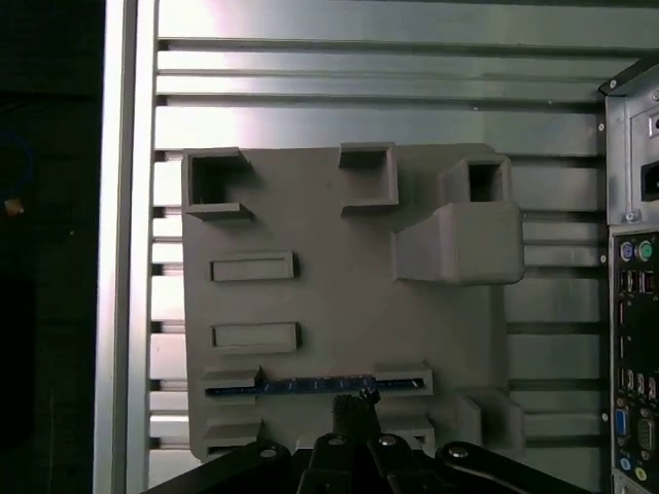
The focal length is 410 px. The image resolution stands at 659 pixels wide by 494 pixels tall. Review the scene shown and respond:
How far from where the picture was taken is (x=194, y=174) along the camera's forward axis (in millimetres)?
244

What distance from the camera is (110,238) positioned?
0.281 m

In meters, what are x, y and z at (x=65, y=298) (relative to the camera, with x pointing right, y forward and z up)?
(-0.690, 1.063, -0.122)

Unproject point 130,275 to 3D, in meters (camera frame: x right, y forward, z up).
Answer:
(-0.137, 0.282, -0.016)

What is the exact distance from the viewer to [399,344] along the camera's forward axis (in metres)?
0.276

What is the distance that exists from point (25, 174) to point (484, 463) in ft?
4.338

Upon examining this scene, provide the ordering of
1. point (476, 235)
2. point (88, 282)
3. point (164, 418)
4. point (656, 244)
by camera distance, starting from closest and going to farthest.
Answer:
point (476, 235) < point (656, 244) < point (164, 418) < point (88, 282)

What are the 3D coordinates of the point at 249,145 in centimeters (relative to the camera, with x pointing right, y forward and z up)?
(-5.5, 28.5, 7.5)

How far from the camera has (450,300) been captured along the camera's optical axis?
0.913 feet

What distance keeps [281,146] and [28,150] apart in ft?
3.705

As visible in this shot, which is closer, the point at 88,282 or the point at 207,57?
the point at 207,57

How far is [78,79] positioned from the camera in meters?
1.099

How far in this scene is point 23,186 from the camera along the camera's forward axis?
1.079m

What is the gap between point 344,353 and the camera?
27.4 centimetres

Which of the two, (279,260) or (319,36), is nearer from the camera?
(279,260)

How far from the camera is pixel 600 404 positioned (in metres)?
0.284

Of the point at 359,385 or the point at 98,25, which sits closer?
the point at 359,385

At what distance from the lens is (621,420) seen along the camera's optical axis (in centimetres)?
25.9

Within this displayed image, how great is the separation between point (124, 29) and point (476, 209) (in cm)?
28.3

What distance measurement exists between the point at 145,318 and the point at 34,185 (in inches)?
41.74

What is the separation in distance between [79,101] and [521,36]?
3.819 ft

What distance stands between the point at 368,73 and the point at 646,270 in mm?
219

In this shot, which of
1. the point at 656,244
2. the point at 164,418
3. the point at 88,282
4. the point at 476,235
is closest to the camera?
the point at 476,235
